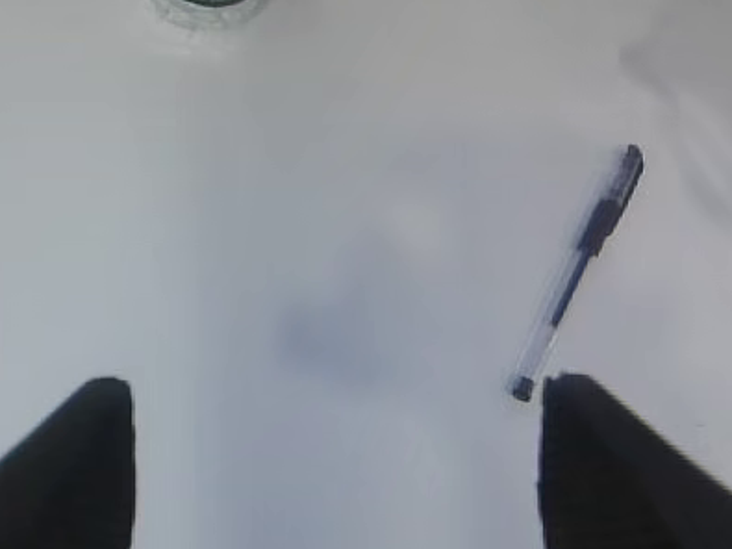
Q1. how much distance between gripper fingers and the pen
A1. 0.356 metres

